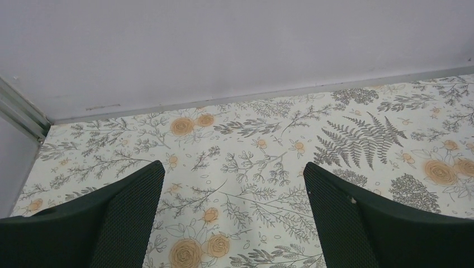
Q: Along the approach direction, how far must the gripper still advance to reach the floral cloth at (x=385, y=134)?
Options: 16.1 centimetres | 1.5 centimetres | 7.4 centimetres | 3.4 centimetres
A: 16.1 centimetres
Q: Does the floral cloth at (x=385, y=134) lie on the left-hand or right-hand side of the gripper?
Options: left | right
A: right
